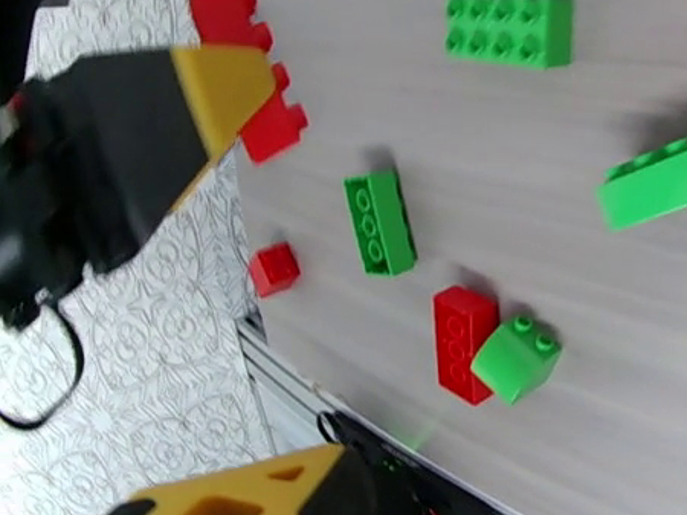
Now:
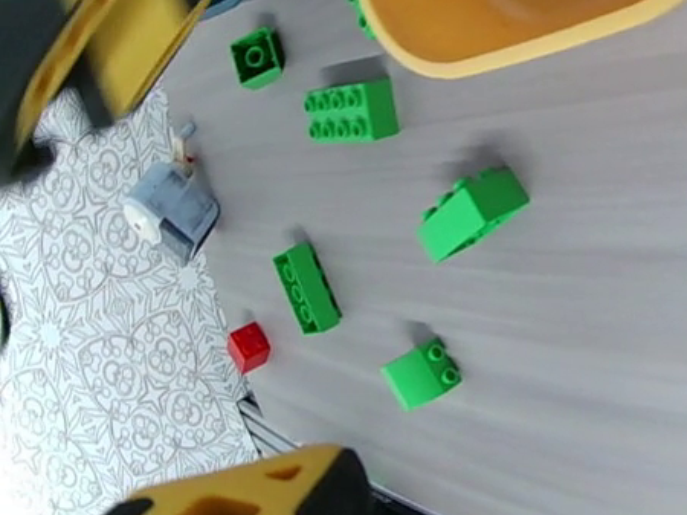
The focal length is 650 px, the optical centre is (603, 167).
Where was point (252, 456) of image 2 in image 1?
[243, 385]
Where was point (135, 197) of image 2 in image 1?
hidden
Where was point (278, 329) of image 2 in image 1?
[317, 256]
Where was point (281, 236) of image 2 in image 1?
[355, 154]
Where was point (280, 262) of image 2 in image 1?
[353, 186]
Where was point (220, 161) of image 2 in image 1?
[289, 54]
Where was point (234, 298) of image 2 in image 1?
[262, 211]
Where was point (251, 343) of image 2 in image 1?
[279, 266]
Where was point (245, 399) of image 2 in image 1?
[245, 319]
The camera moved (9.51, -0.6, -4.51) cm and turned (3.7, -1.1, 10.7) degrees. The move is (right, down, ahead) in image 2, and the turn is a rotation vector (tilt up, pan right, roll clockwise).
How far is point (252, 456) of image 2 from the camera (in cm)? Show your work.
Same point in image 1: (243, 385)
Lens distortion: too large to triangulate
Estimated depth ≈ 67.3 cm
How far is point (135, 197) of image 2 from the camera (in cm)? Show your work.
Same point in image 1: hidden, so can't triangulate
Estimated depth ≈ 45.9 cm
